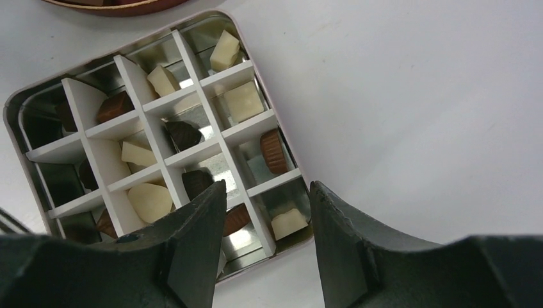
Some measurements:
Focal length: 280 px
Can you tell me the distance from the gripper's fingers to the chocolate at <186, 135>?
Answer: The separation between the fingertips and the chocolate at <186, 135> measures 106 millimetres.
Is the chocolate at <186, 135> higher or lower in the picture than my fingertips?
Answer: In the picture, the chocolate at <186, 135> appears higher than the fingertips.
